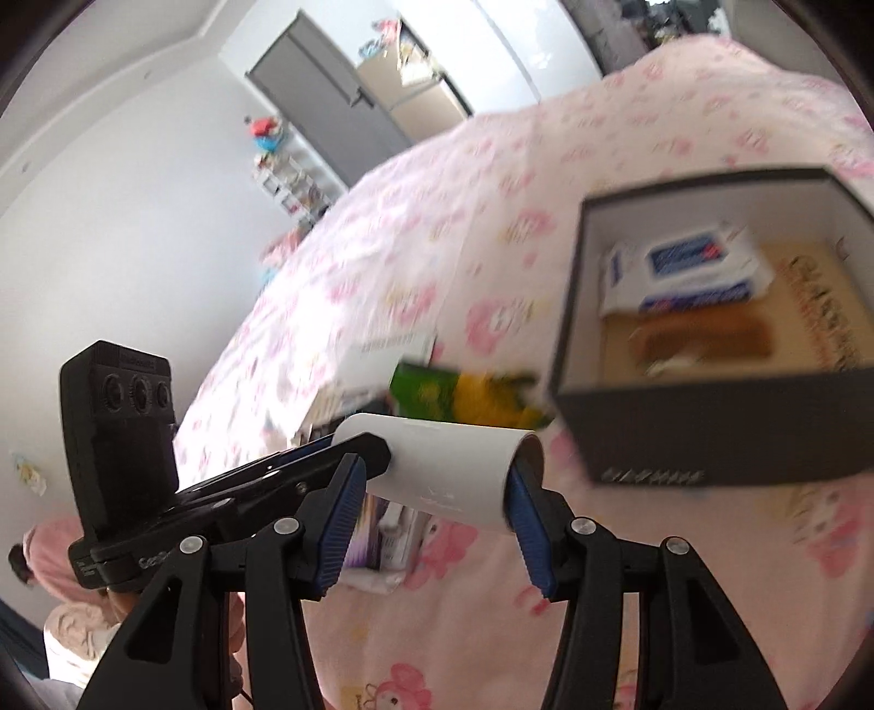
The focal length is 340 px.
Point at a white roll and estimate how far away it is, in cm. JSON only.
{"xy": [450, 472], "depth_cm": 11.5}
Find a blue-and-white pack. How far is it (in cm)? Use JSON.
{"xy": [650, 289], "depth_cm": 23.7}
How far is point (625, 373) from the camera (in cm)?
23.3
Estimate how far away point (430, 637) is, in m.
0.196
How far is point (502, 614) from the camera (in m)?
0.185
